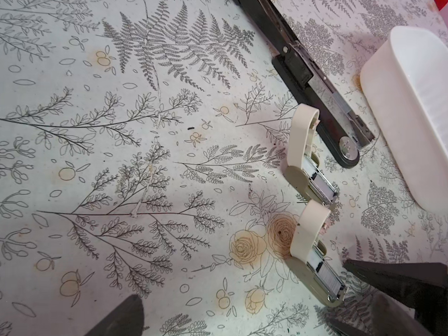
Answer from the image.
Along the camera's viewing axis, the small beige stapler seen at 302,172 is 0.23 meters out.
